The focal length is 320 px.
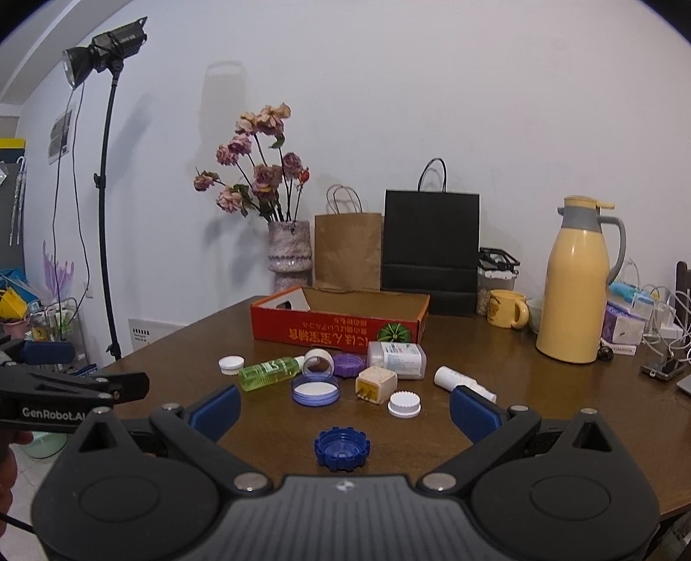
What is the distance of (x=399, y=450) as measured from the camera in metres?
0.312

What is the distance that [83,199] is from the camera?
121.8 cm

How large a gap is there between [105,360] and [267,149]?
1.472m

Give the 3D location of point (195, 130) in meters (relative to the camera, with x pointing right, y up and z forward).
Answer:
(-0.581, 0.691, 0.987)

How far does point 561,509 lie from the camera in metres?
0.040

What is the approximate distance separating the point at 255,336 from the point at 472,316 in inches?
21.60

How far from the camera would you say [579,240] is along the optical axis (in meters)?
0.462

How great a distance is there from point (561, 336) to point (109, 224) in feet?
5.787

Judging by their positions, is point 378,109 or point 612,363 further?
point 378,109

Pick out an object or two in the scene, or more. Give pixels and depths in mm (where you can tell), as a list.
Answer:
- red cardboard box [328, 335]: 576 mm
- green bottle [270, 373]: 438 mm
- beige plug cube [375, 385]: 399 mm
- phone [663, 369]
- white spray bottle [462, 382]
- dark blue cap [342, 448]: 301 mm

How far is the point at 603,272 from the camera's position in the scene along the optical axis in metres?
0.446

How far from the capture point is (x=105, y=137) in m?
0.712

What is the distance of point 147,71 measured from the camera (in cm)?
95.7

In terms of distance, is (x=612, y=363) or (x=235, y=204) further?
(x=235, y=204)

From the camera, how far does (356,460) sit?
28.0 cm

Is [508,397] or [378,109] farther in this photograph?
[378,109]

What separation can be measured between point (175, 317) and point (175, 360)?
2.643 ft

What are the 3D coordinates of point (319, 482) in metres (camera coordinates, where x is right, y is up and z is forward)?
(-0.005, -0.033, 0.055)
